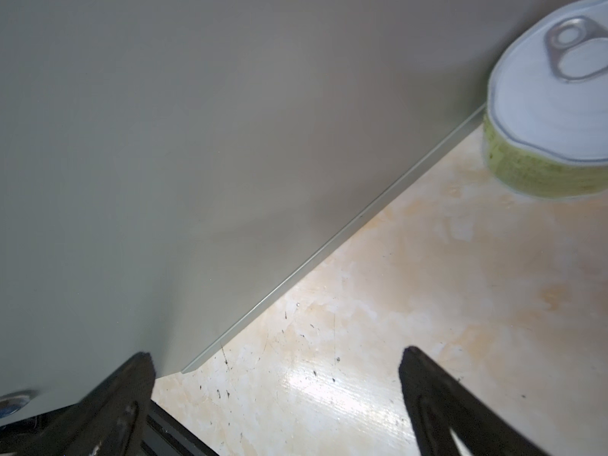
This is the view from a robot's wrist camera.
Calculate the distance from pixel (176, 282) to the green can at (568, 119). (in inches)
8.3 in
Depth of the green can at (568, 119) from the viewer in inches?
5.0 in
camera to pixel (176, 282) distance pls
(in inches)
5.8 in
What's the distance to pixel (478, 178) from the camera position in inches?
7.6 in
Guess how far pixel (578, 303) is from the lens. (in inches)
6.4 in
